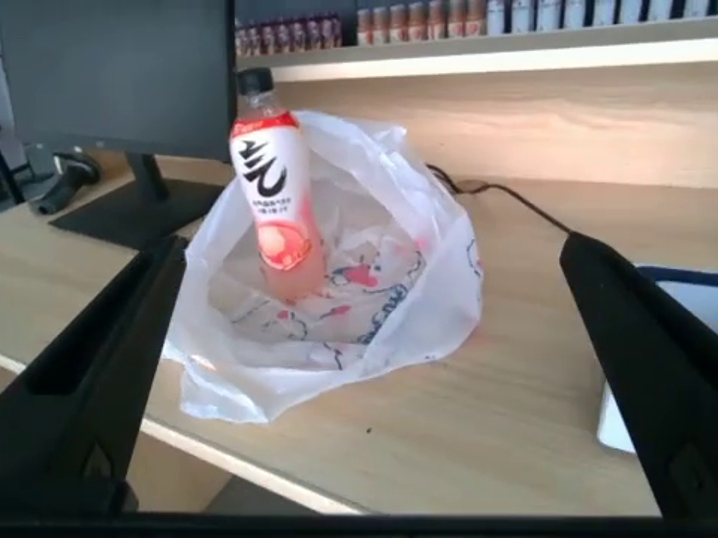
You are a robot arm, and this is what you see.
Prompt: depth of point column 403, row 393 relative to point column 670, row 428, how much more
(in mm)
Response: 280 mm

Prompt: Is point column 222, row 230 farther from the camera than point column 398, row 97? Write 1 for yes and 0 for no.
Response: 0

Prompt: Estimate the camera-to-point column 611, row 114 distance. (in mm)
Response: 580 mm

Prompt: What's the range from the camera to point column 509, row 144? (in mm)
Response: 651 mm

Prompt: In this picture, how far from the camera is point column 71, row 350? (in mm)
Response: 80 mm

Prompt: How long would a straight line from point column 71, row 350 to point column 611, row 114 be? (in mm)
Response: 634 mm

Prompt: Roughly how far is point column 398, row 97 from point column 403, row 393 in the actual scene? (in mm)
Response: 456 mm

